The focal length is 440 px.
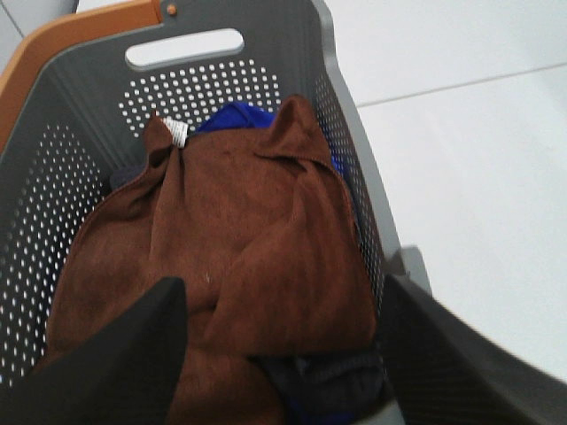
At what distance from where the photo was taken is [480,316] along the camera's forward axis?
385 millimetres

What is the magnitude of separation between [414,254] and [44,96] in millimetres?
346

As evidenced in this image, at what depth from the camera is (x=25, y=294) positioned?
32.8 cm

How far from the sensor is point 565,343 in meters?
0.362

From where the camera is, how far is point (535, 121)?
0.515m

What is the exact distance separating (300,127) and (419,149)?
178 millimetres

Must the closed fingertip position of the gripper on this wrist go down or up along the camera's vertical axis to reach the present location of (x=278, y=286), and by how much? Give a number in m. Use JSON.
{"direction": "down", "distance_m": 0.025}

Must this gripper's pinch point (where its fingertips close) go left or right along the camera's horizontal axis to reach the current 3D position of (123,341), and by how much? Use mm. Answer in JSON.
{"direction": "left", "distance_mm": 30}

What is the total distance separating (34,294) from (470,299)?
14.31 inches

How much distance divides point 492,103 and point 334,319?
0.398 meters

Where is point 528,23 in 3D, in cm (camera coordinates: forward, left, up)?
(63.1, -35.2, 24.3)

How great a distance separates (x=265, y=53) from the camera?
1.459 ft

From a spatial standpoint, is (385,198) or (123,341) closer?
(123,341)

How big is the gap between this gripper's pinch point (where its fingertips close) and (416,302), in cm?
3.8

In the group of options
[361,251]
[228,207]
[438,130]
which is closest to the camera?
[361,251]

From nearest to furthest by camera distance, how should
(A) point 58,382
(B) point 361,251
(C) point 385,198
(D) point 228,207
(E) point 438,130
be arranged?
(A) point 58,382 → (C) point 385,198 → (B) point 361,251 → (D) point 228,207 → (E) point 438,130

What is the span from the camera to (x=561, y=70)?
1.850 feet

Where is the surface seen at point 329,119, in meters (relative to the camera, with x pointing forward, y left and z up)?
(0.401, -0.043, 0.067)

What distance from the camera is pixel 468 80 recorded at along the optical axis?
573 millimetres

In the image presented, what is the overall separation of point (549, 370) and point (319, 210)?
22.6 centimetres

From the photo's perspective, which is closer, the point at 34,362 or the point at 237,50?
the point at 34,362

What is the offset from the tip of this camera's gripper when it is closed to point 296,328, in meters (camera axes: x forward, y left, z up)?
(0.146, -0.009, -0.051)

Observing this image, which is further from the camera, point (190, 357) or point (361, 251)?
point (361, 251)

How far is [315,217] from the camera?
323 millimetres

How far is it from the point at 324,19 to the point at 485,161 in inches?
10.10

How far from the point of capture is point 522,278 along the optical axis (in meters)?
0.401

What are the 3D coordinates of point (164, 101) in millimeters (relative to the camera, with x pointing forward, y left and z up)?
(473, 127, 99)
